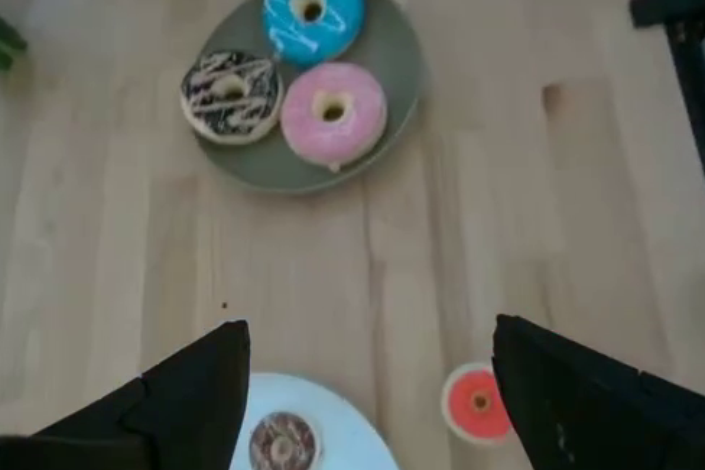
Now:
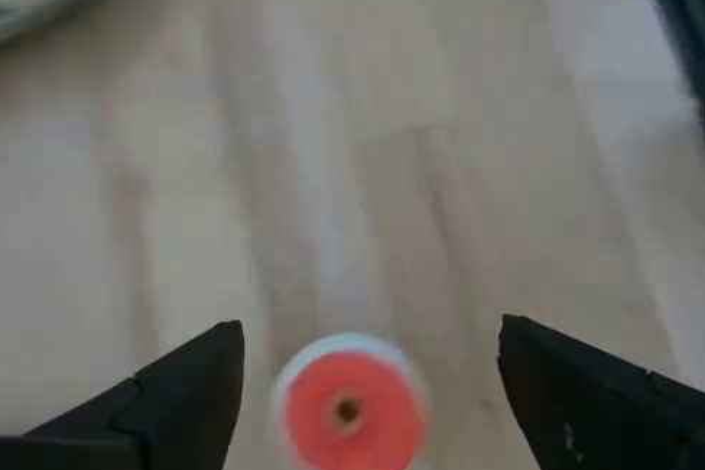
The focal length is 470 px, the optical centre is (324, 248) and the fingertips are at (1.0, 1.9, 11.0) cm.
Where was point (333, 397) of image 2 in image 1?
[472, 393]
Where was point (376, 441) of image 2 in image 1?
[492, 418]
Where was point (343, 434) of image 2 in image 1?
[475, 412]
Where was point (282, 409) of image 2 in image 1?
[447, 394]
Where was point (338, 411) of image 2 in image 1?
[474, 400]
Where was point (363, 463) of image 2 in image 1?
[484, 427]
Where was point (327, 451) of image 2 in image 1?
[467, 419]
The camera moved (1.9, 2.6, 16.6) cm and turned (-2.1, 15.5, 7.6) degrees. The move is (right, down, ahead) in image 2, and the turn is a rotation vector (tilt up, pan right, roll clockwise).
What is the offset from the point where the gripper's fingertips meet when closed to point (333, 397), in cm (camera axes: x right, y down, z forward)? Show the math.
Same point in image 1: (472, 393)
Lens distortion: small
Corrected for the turn = (472, 393) rotated by (2.1, -15.5, -7.6) degrees = (355, 356)
Shift in y = 356 - 397 = -41 px
Pixels from centre = 356 - 248 = 108 px
Depth = (focal length · move down - pixels from centre · move ahead) / shift = (470 · 2.6 - 108 · 16.6) / (-41) = (1222 - 1792.8) / (-41) = -570.8 / (-41) = 13.9 cm
Right of the camera = (x - centre x) · depth / focal length = (333 - 324) · 13.9 / 470 = 0.3 cm
Down from the camera = (y - centre y) · depth / focal length = (397 - 248) · 13.9 / 470 = 4.4 cm
From the fingertips = (right, down, depth) - fingertips = (0.3, 4.4, 13.9) - (1.0, 1.9, 11.0) = (-0.7, 2.5, 2.9) cm
Between the fingers? no
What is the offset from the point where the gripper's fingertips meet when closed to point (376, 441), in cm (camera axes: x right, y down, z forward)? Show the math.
Same point in image 1: (492, 418)
Lens distortion: small
Corrected for the turn = (492, 418) rotated by (2.1, -15.5, -7.6) degrees = (376, 375)
Shift in y = 375 - 441 = -66 px
Pixels from centre = 375 - 248 = 127 px
Depth = (focal length · move down - pixels from centre · move ahead) / shift = (470 · 2.6 - 127 · 16.6) / (-66) = (1222 - 2108.2) / (-66) = -886.2 / (-66) = 13.4 cm
Right of the camera = (x - centre x) · depth / focal length = (376 - 324) · 13.4 / 470 = 1.5 cm
Down from the camera = (y - centre y) · depth / focal length = (441 - 248) · 13.4 / 470 = 5.5 cm
From the fingertips = (right, down, depth) - fingertips = (1.5, 5.5, 13.4) - (1.0, 1.9, 11.0) = (0.5, 3.6, 2.4) cm
Between the fingers? no
